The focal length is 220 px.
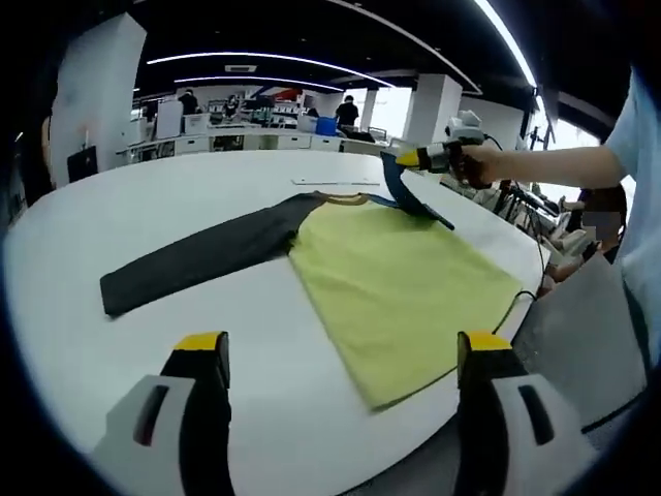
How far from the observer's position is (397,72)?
3.90m

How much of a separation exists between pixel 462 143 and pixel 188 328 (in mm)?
487

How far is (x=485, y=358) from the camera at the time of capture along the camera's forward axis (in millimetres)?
68

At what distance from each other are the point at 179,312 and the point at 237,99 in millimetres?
5880

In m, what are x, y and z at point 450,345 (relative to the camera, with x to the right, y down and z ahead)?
(0.118, 0.109, 0.193)

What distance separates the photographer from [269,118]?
4586mm

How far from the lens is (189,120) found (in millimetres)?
1477

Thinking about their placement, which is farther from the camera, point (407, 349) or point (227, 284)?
point (227, 284)

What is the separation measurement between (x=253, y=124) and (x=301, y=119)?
7.774ft

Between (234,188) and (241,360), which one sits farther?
(234,188)

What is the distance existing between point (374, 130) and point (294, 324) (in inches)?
190.90

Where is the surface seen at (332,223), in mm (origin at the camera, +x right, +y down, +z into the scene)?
(-15, -35, 382)

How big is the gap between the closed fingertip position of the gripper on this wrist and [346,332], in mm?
82

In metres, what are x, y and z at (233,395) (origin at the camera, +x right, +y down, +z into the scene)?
(-0.081, 0.115, 0.122)

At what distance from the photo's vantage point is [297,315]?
207 mm

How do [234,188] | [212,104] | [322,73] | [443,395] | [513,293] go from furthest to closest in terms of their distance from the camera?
[322,73]
[212,104]
[234,188]
[513,293]
[443,395]

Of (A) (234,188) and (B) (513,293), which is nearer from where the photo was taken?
(B) (513,293)

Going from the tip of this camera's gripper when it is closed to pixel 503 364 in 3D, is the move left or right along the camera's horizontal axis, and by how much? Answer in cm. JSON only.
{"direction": "right", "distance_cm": 7.0}

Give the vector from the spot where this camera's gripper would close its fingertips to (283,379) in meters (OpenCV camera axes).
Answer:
(-0.043, 0.058, 0.021)

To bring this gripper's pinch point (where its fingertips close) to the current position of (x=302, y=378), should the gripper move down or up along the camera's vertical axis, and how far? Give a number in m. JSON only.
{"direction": "down", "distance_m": 0.058}

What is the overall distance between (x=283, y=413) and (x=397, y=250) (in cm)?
28.2

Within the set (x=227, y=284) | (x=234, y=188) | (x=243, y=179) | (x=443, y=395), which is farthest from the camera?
(x=243, y=179)

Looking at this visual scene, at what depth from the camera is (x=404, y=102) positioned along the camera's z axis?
15.315ft

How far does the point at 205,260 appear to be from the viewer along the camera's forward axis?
244 mm

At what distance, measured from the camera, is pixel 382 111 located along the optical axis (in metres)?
5.28

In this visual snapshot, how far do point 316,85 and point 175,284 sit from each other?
724.3 centimetres

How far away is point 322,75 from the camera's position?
5.17 meters
